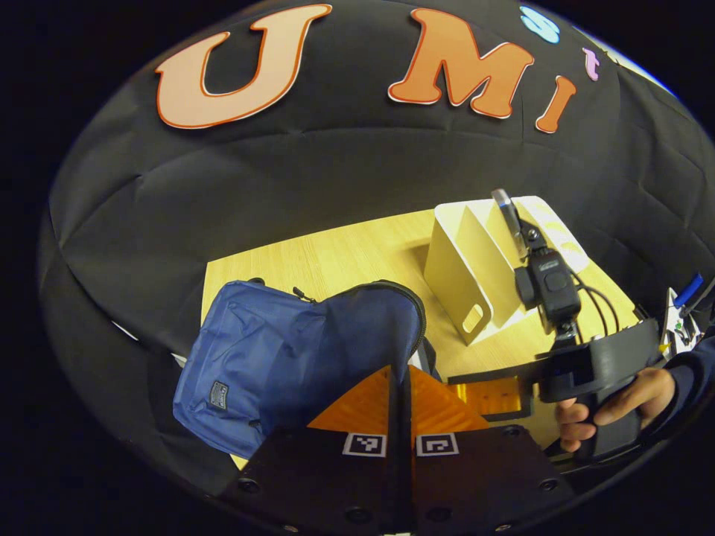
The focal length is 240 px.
Depth check: which is nearer the camera, the spot at (307, 196) or the spot at (413, 202)?
Answer:
the spot at (307, 196)
Going by depth from the camera, is the spot at (399, 126) the nearer one relative to the spot at (266, 386)? (yes/no)
Answer:
no
Is the spot at (473, 131) or is the spot at (465, 155) the farther one from the camera?
Answer:
the spot at (465, 155)
Need depth of the spot at (316, 196) from the camera. [cm]
Answer:
57.1 cm
How far apart are the spot at (413, 202) and the spot at (399, 126) in real space, point to point, in cm?
Answer:
30.0 cm
